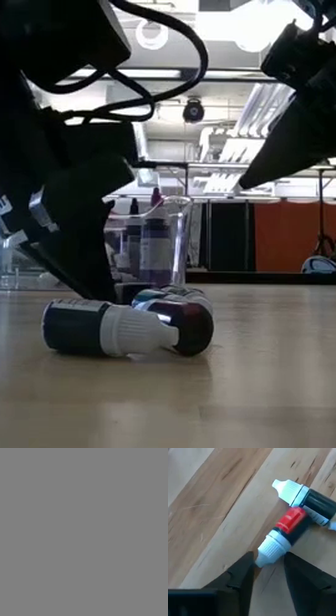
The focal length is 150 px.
distance the spot at pixel (325,529) and the red-labelled bottle @ (287,529)
Give it in mm. Reply in plain English.
Somewhere around 42 mm.
Tell me the distance from the viewpoint to the spot at pixel (194,464). Give it in mm. Reply in plain English.
Estimated at 137 mm.
What's the depth to the spot at pixel (245,557) in mm? Reply in plain English.
Looks like 92 mm.
what depth is the red-labelled bottle @ (287,529) at
Give it in mm. Reply in plain English.
That's 102 mm.
From where this photo was taken, how far away is the spot at pixel (310,529) in mm? Reply in plain English.
Roughly 122 mm from the viewpoint.
What distance separates the spot at pixel (194,464) from the spot at pixel (269,545) in mm? Reply in plain English.
The distance is about 101 mm.
Camera-to-spot at pixel (204,539) range in mm? Reply in plain English.
Somewhere near 121 mm.
